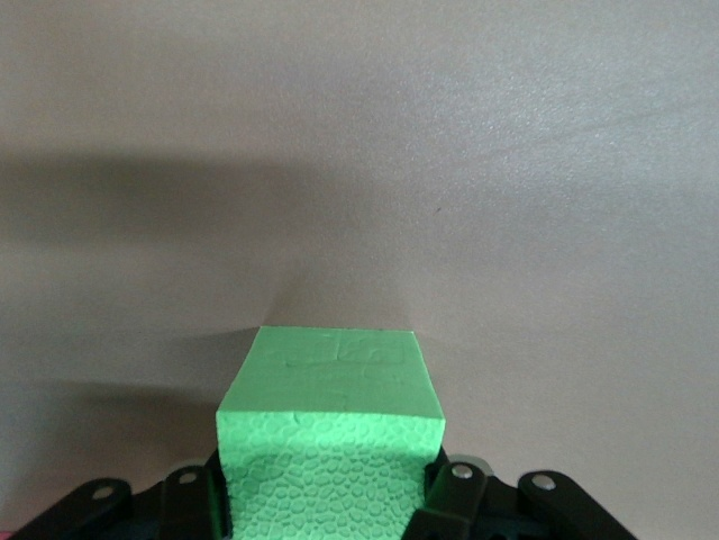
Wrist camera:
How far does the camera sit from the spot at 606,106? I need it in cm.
15.3 centimeters.
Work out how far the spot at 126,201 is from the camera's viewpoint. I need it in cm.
15.7 centimeters.
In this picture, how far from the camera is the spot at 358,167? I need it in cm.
15.6 centimeters.
